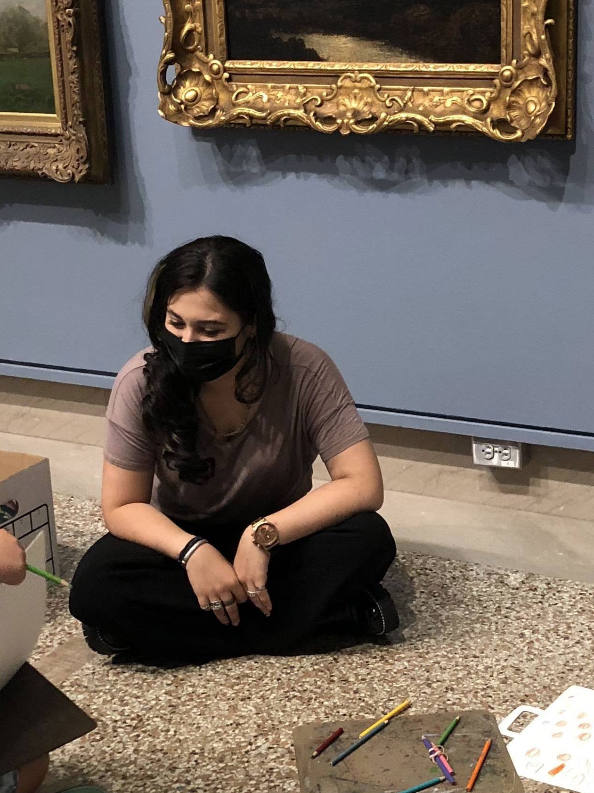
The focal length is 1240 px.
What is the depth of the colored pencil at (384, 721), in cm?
210.4
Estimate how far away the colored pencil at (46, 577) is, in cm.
205.3
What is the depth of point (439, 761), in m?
1.909
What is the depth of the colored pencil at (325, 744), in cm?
201.6
